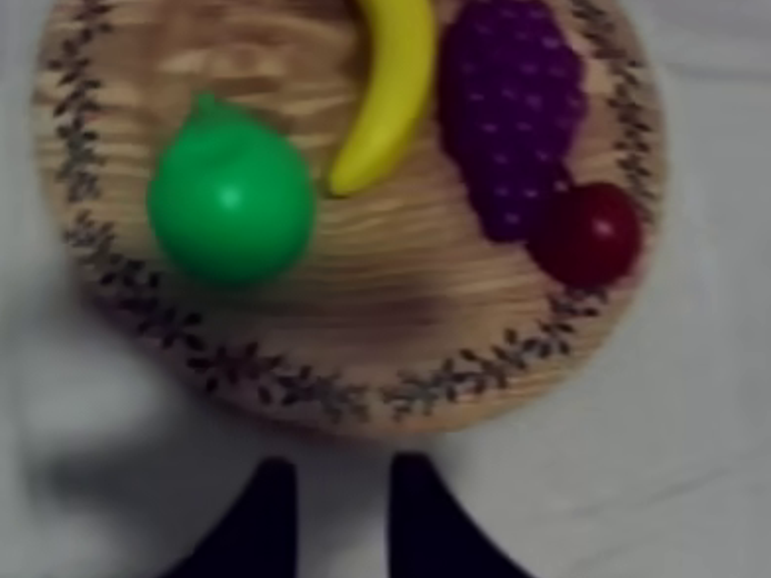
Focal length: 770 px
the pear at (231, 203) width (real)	6 centimeters
